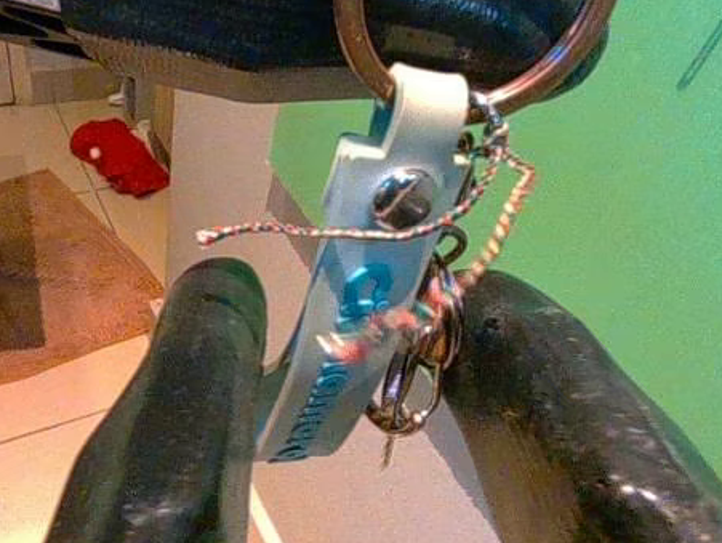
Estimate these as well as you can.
pixel (271,409) observed depth - 9.8 cm
pixel (333,330) depth estimate - 9.1 cm
the tag at (352,300) z-depth - 8.9 cm
pixel (133,253) distance from viewpoint - 115.0 cm
